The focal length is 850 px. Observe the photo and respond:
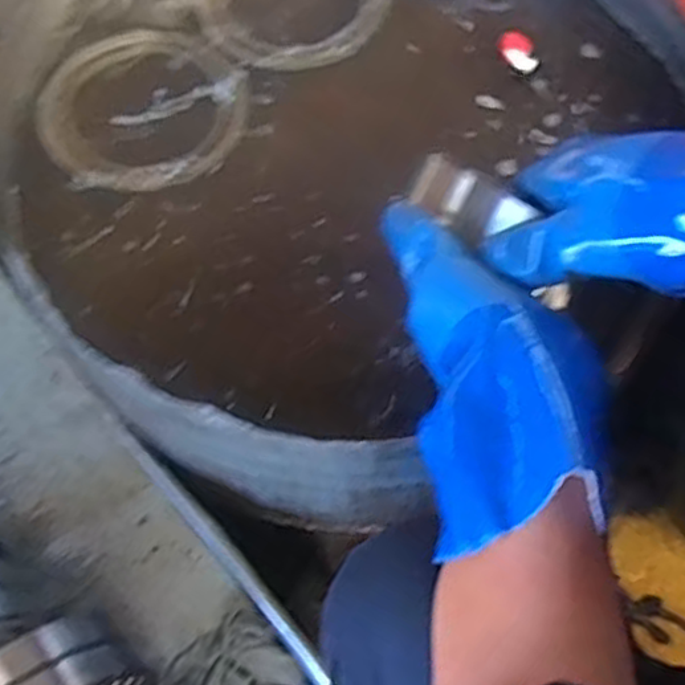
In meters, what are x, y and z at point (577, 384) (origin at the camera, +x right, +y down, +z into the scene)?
(0.106, 0.019, 0.376)

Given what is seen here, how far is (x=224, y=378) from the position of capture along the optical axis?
0.620m

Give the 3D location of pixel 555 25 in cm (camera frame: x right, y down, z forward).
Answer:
(18.5, -27.2, 75.1)

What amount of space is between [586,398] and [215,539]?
374mm

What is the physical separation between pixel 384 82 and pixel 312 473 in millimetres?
333

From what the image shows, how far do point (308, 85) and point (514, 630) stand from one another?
1.716ft

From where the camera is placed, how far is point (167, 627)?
28.29 inches

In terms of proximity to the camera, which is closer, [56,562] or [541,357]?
[541,357]

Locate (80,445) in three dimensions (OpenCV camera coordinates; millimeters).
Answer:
(-241, 97, 803)

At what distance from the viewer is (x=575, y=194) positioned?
0.403 meters

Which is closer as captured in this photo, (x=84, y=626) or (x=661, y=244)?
(x=661, y=244)

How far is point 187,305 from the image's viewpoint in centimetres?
64.8

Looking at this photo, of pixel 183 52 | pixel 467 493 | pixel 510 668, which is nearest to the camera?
pixel 510 668

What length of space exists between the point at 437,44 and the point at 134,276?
323 millimetres

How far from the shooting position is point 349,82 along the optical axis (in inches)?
28.45

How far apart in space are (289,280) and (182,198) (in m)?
0.117

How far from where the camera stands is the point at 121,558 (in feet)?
2.461

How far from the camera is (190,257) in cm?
67.1

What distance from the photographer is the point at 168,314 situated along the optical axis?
64.6 centimetres

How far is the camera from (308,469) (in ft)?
1.945

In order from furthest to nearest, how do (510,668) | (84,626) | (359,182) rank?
(359,182) > (84,626) > (510,668)

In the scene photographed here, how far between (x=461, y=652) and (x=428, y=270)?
0.199 meters

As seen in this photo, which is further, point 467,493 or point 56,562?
point 56,562
